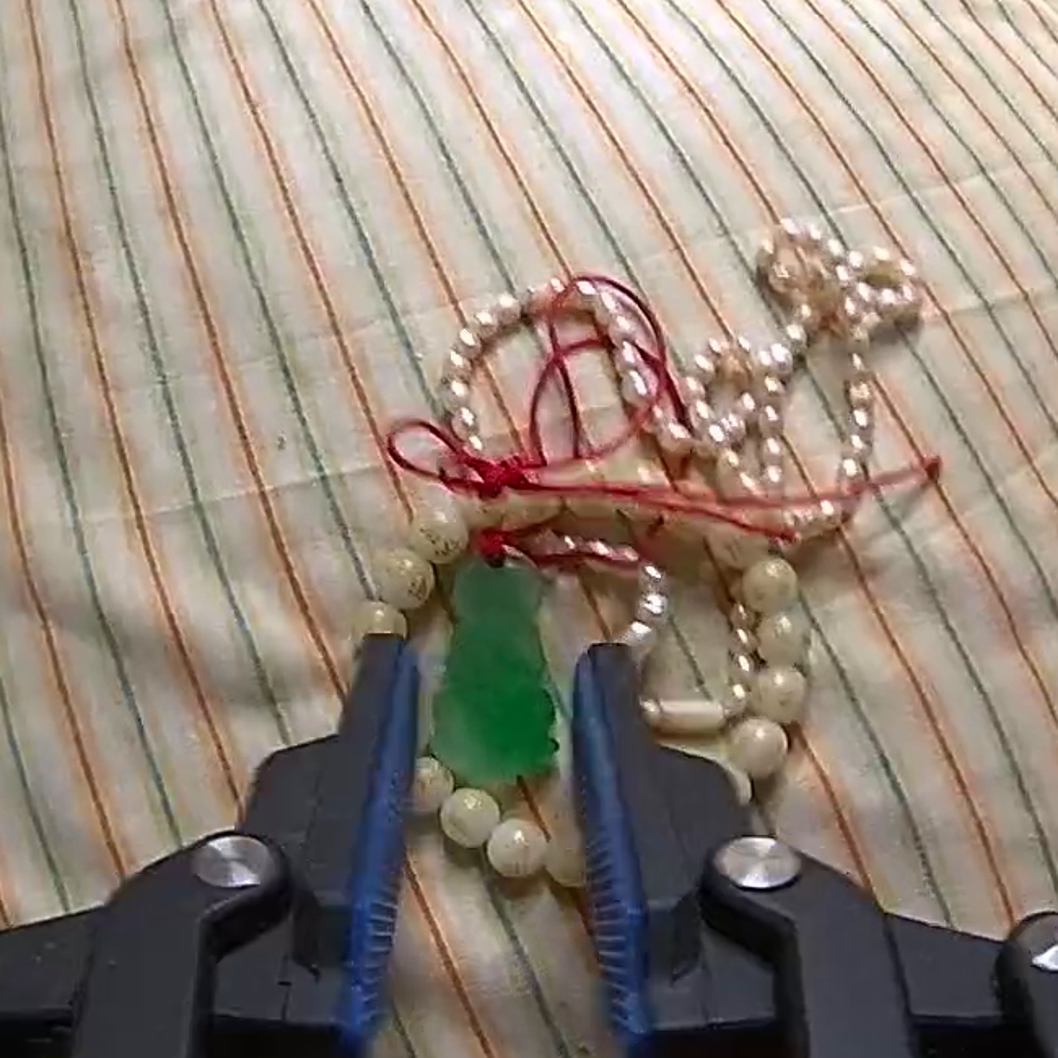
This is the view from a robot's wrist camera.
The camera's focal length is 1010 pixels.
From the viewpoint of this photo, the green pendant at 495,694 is 5 inches away.
